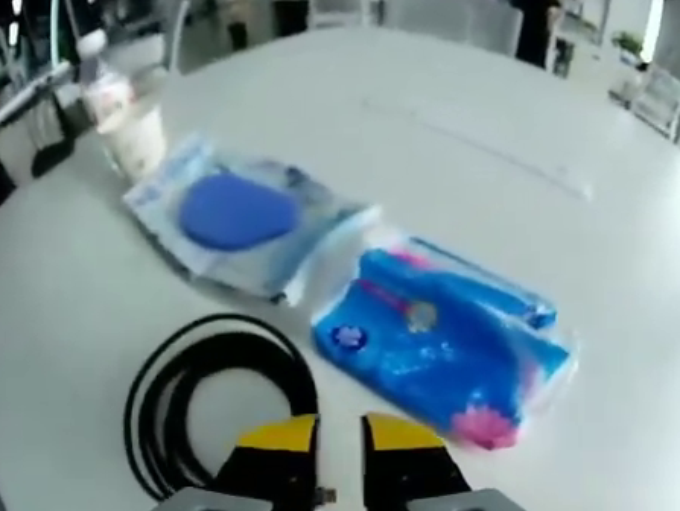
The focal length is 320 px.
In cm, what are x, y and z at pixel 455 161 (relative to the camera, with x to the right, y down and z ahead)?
(11.6, -9.4, 29.9)

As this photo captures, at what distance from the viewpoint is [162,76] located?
130.8 centimetres

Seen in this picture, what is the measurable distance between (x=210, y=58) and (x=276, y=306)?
13.191 ft

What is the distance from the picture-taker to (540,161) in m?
0.31

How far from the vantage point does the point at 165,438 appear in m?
0.13

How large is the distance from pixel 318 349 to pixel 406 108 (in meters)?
0.33

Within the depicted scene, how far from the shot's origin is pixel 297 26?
2.58 metres

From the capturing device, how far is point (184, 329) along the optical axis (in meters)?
0.17

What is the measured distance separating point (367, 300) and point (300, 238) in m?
0.07

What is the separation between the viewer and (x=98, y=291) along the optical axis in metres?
0.21

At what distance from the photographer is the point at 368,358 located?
168mm

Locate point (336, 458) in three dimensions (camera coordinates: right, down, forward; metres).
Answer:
(-0.001, 0.101, 0.138)

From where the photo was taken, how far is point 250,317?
0.575 ft

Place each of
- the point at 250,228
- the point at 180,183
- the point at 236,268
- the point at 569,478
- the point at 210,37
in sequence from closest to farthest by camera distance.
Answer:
the point at 569,478, the point at 236,268, the point at 250,228, the point at 180,183, the point at 210,37

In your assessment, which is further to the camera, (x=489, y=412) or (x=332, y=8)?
(x=332, y=8)

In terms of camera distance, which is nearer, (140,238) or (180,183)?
(140,238)

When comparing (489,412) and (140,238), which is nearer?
(489,412)

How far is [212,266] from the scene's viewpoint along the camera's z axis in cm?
20.3

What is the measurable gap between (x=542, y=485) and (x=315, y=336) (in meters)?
0.16

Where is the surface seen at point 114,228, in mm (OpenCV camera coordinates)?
(-214, -28, 253)

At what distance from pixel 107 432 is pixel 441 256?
0.836ft

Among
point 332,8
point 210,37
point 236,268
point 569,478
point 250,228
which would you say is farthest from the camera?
point 210,37

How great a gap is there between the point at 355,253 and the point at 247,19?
4030 mm
